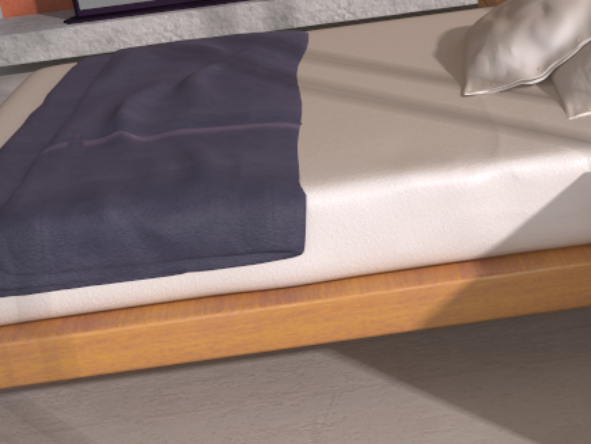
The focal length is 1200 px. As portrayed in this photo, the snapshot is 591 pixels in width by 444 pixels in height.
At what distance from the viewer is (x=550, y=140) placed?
3.00 m

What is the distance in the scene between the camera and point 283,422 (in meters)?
3.06

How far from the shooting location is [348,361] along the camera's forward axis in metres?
3.30

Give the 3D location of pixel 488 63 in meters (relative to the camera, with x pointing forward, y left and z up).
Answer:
(3.57, -0.58, 0.48)

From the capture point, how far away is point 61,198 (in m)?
3.05

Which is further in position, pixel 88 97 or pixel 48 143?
pixel 88 97

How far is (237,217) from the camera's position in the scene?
2.93 metres

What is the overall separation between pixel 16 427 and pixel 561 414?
1414mm

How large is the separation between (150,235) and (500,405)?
0.95 meters

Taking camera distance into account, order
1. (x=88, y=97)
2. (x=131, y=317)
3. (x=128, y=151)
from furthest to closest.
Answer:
1. (x=88, y=97)
2. (x=128, y=151)
3. (x=131, y=317)

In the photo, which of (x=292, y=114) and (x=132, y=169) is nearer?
(x=132, y=169)

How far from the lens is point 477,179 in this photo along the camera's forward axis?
292cm

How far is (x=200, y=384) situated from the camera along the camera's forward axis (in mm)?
3310

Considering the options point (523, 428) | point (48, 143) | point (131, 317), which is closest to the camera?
point (523, 428)

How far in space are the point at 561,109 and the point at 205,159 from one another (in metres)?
0.97

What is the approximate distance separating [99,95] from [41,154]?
23.1 inches

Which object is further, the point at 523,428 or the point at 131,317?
the point at 131,317

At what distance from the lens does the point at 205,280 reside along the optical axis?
3.03 metres

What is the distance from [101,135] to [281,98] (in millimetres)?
556

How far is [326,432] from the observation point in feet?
9.78

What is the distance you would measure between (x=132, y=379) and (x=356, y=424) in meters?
0.73

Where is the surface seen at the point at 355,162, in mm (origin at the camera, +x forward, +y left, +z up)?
(3070, -153, 153)

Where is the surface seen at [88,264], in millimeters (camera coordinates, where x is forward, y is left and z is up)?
(2973, 495, -99)
